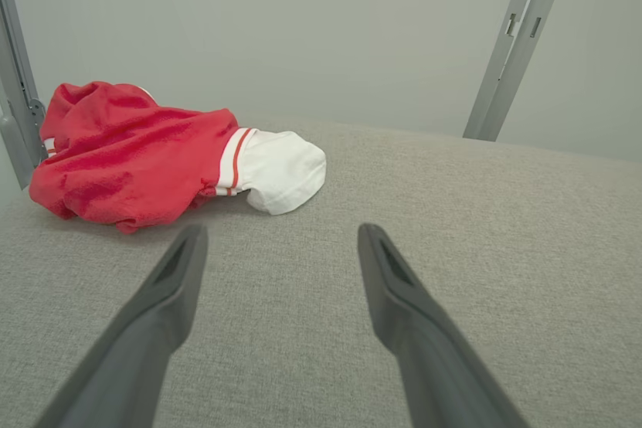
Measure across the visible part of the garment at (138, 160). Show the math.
Physical size ≈ 25.2 cm
Endpoints: (42, 138), (306, 200)
Size in pixels = √((306 − 42)² + (200 − 138)²) = 271 px
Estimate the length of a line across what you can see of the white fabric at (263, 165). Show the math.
Physical size ≈ 9.2 cm
Endpoints: (223, 150), (320, 187)
Size in pixels = √((320 − 223)² + (187 − 150)²) = 104 px
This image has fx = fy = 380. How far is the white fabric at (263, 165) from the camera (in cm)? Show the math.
Depth = focal length × physical size / size in pixels = 380 × 9.2 / 104 = 33.6 cm
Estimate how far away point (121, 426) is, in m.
0.061
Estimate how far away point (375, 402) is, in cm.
20.0
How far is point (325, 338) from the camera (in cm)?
22.5
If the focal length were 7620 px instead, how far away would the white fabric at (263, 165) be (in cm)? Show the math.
Depth = focal length × physical size / size in pixels = 7620 × 9.2 / 104 = 674.1 cm
